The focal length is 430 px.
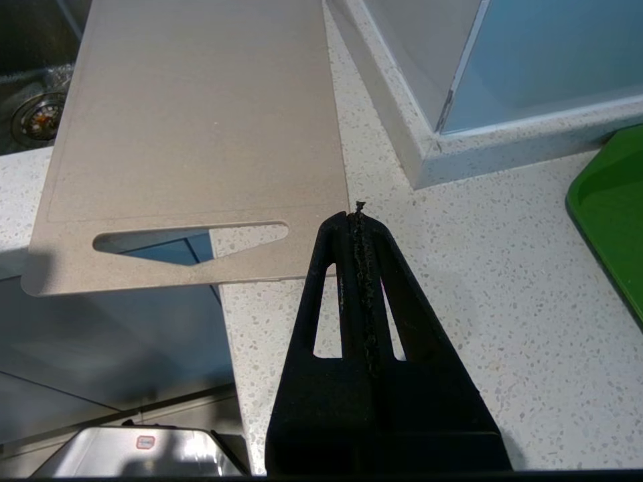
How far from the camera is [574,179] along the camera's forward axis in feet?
1.223

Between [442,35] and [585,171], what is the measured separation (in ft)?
0.572

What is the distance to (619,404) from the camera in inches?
11.21

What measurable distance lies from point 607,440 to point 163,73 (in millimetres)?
471

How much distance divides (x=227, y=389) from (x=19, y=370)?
0.567 m

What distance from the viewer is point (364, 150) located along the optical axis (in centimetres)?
38.0

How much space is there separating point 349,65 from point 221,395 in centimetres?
90.1

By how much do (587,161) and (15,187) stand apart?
492 millimetres

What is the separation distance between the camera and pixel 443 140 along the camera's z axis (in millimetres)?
329

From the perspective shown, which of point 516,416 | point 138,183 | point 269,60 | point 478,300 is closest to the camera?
point 516,416

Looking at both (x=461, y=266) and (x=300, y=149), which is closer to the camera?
(x=461, y=266)

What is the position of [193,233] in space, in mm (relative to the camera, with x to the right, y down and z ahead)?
(-101, -6, 337)

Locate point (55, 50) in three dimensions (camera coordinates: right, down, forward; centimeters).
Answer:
(-43.3, -31.0, 68.6)

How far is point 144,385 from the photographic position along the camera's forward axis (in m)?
0.812

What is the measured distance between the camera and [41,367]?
0.589m

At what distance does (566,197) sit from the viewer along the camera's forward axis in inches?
13.98

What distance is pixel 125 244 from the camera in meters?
0.332

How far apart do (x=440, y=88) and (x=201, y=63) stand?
0.252 meters

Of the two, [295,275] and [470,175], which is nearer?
[295,275]

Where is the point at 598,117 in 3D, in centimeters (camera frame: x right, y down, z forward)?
(22.3, -10.0, 35.1)

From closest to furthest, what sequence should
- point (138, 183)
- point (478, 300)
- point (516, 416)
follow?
point (516, 416)
point (478, 300)
point (138, 183)

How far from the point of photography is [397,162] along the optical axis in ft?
1.227
